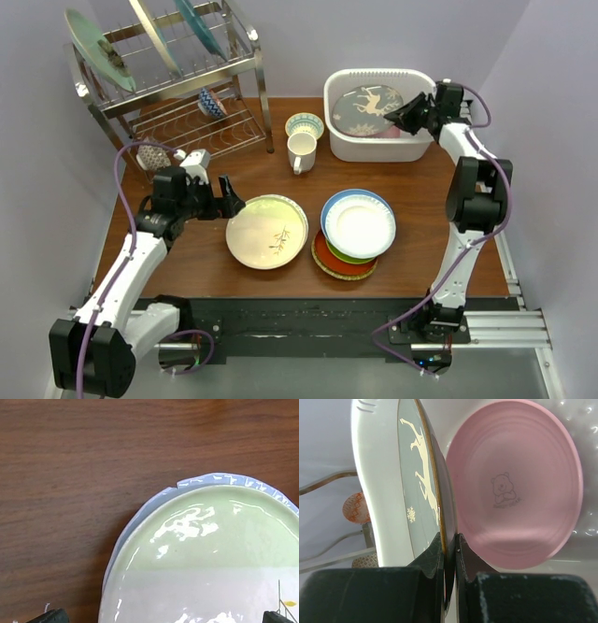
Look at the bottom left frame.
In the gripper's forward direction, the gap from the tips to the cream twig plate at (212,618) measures 5.5 centimetres.
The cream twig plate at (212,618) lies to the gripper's right.
